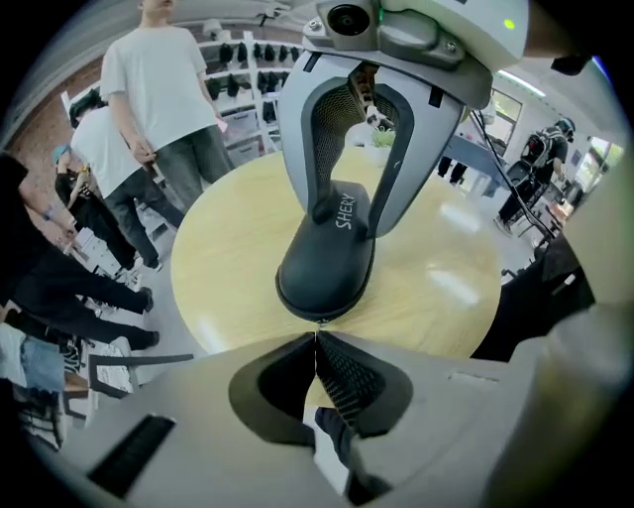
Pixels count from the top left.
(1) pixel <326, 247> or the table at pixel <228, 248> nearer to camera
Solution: Pixel <326, 247>
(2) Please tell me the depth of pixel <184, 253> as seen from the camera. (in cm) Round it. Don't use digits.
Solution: Eighteen centimetres
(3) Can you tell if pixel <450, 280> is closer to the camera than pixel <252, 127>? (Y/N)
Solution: Y
